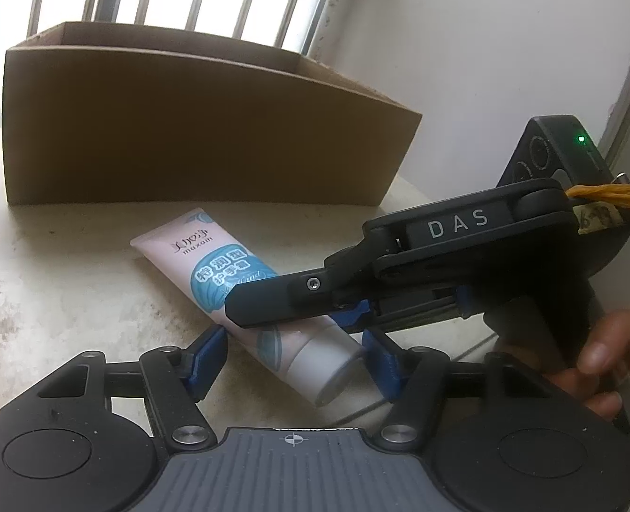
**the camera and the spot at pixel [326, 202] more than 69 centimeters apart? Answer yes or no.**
no

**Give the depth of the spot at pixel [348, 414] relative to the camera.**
15.7 centimeters

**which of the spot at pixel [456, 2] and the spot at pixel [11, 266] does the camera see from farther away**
the spot at pixel [456, 2]

